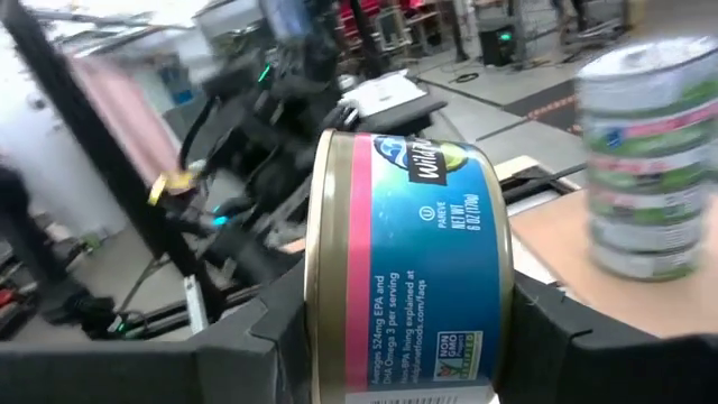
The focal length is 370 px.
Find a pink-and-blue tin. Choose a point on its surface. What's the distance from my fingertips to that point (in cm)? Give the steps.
Where the fingertips would meet: pixel (399, 267), depth ≈ 10.9 cm
Pink-and-blue tin: pixel (410, 269), depth ≈ 7.9 cm
Ahead = object depth - fingertip depth = 7.9 - 10.9 = -3.0 cm
Right of the fingertips ≈ -0.1 cm
Down from the fingertips ≈ -0.4 cm
Total distance = sqrt(ahead^2 + right^2 + down^2) = sqrt((-3.0)^2 + (-0.1)^2 + (-0.4)^2) = 3.0 cm
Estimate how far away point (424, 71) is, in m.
5.836
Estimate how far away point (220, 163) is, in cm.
28.7
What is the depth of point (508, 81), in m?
4.500
